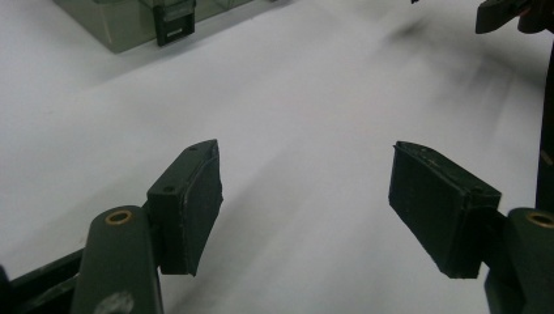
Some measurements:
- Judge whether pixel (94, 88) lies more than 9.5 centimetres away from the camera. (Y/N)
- Y
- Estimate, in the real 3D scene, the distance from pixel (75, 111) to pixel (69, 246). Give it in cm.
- approximately 7 centimetres
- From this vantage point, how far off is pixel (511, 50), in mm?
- approximately 335 millimetres
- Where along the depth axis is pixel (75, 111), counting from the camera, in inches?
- approximately 6 inches
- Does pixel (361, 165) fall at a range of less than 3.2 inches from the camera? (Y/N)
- N
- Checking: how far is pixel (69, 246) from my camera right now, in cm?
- approximately 11 centimetres
